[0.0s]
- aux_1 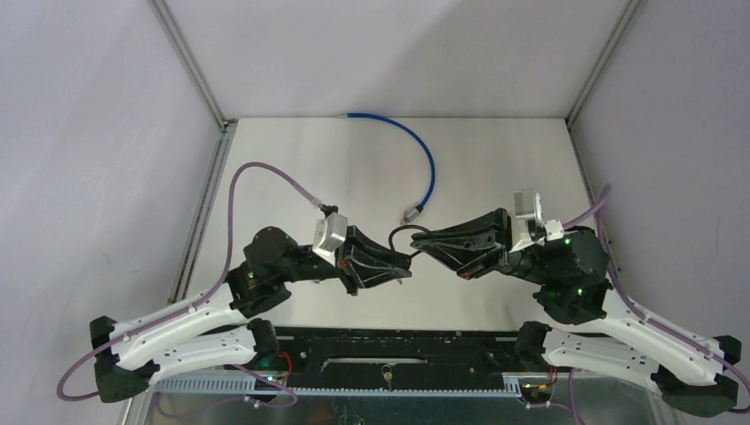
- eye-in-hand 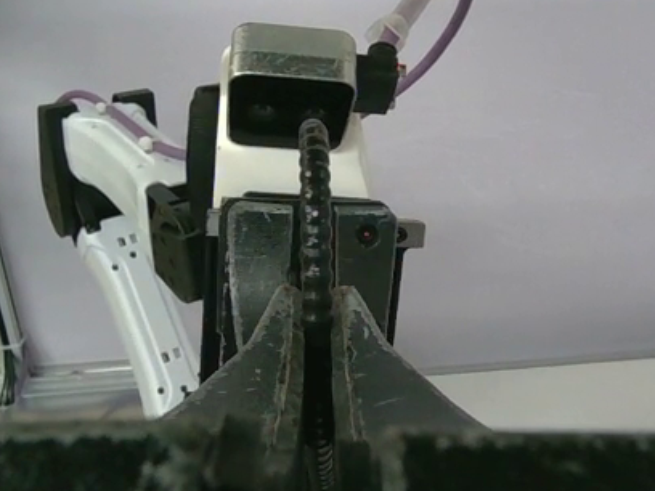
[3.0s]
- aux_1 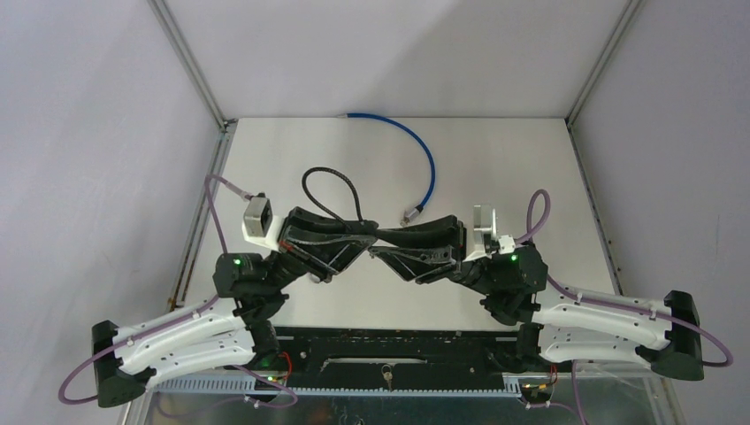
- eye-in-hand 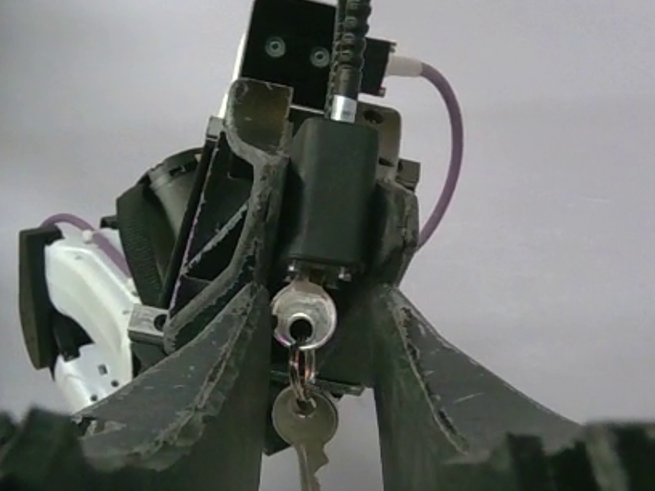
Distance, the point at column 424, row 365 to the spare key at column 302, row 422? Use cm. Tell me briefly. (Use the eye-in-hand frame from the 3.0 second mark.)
Roughly 6.2 cm in a straight line.

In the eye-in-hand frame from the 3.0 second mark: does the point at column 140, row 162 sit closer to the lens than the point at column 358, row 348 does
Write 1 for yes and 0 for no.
0

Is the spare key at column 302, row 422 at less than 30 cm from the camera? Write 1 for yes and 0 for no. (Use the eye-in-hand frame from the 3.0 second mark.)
1

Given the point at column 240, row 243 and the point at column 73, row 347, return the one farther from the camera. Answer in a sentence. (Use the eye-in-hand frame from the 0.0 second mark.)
The point at column 73, row 347 is the farther one.

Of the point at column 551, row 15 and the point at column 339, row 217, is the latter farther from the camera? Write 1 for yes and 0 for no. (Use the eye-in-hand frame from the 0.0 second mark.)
0

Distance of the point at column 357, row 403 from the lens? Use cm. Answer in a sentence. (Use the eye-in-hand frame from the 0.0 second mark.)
I'd estimate 8.6 cm.

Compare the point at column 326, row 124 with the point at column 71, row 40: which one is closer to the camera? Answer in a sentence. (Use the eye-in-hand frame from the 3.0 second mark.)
The point at column 326, row 124 is nearer.

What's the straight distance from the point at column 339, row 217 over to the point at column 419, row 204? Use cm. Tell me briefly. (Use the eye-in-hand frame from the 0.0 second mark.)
62.8 cm

